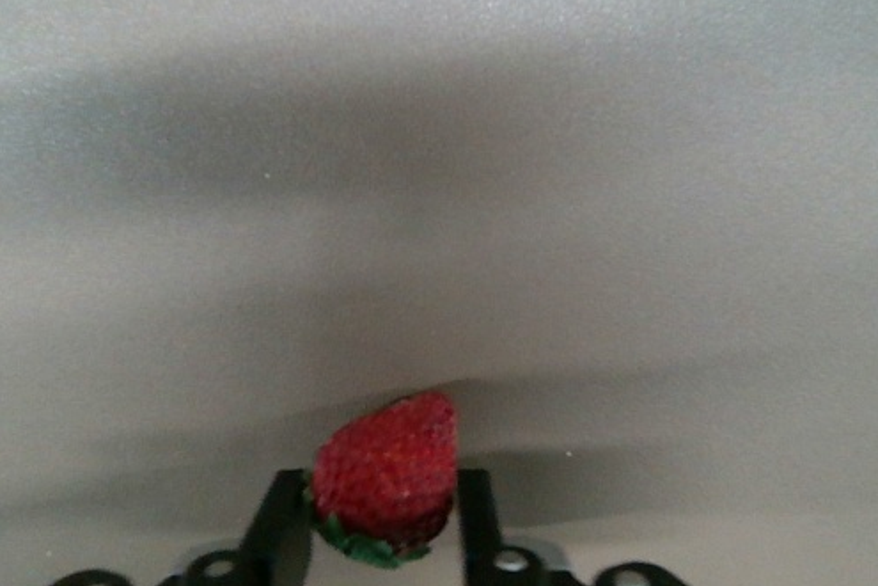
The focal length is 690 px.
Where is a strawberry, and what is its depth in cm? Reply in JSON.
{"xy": [382, 482], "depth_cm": 13.4}
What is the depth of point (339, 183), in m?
0.14
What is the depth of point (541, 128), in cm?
13.5
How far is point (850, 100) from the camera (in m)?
0.13
